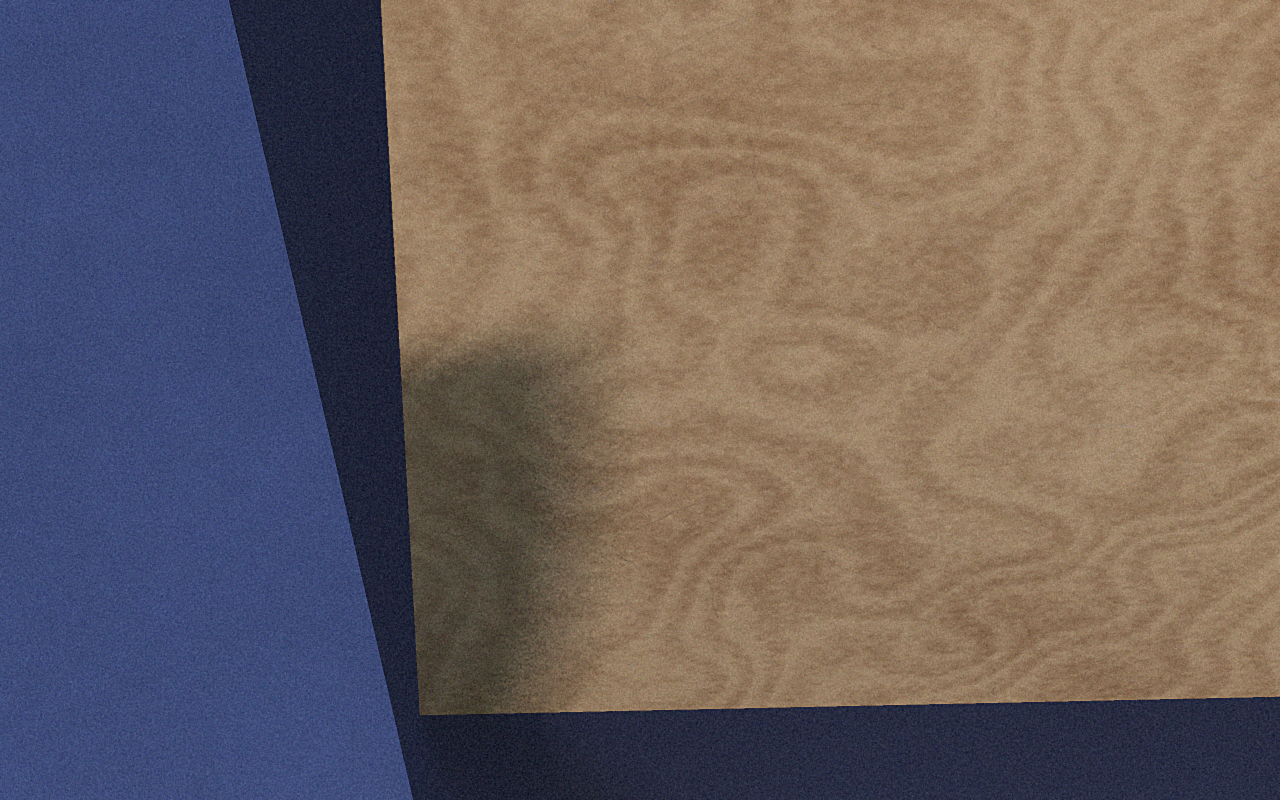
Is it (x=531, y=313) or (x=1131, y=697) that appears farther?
(x=1131, y=697)

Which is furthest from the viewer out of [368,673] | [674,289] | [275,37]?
[275,37]

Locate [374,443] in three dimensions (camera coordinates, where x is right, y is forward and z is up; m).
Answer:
(-0.047, 0.622, -0.008)

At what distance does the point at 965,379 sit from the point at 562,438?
6.1 cm

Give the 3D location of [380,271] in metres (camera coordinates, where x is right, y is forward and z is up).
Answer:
(-0.048, 0.642, 0.024)

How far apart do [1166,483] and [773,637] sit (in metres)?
0.075

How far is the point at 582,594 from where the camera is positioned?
559 mm

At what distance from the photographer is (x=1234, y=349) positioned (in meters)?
0.506

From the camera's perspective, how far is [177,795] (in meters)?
0.584

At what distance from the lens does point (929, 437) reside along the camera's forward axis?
1.716 feet

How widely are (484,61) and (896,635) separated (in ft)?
0.553

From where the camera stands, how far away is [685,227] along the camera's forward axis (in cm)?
47.4

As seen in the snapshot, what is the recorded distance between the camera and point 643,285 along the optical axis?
19.12 inches

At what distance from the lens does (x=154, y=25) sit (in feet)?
2.203

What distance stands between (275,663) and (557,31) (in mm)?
192

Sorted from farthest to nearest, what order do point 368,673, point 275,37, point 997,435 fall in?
point 275,37, point 368,673, point 997,435

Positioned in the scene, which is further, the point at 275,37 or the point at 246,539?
the point at 275,37

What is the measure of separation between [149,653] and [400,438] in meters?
0.060

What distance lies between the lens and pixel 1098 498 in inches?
21.26

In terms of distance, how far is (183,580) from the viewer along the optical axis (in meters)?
0.606

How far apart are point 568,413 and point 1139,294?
0.086 m

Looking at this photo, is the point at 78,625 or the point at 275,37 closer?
the point at 78,625

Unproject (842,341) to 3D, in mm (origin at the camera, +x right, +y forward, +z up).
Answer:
(29, 500, 8)
